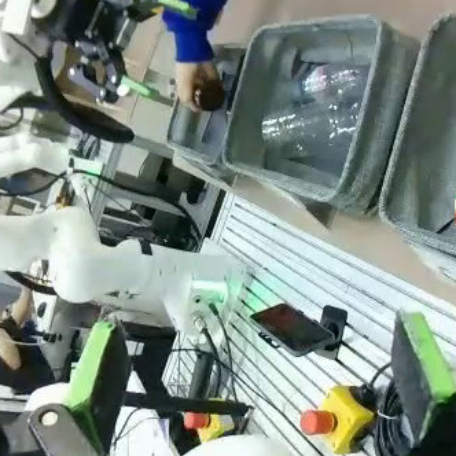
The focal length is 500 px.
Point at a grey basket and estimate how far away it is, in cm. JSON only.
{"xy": [315, 41], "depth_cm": 70.2}
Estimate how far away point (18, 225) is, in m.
0.865
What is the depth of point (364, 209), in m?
0.578
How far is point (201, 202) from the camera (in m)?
2.460
